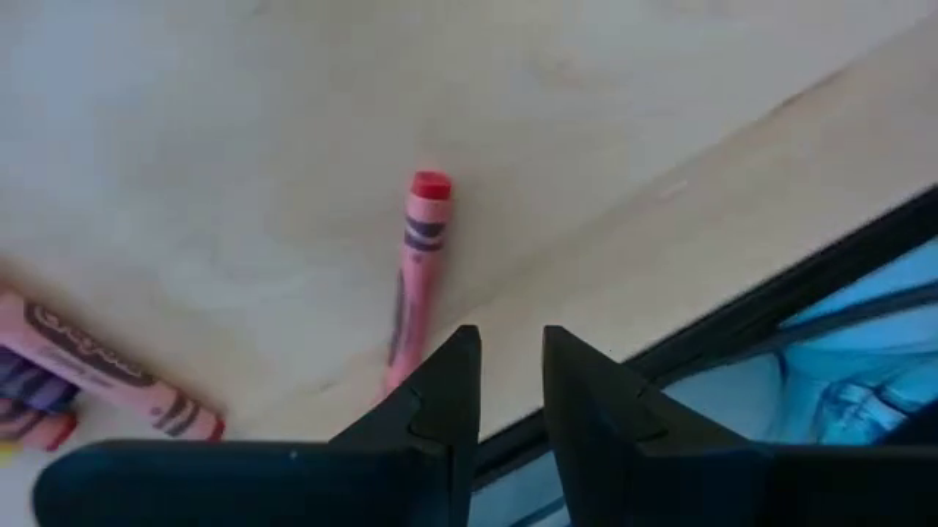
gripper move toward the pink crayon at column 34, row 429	0.108 m to the left; 0.015 m down; 0.010 m back
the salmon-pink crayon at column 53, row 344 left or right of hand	Left
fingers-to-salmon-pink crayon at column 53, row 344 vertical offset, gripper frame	0.006 m up
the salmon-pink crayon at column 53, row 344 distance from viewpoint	0.098 m
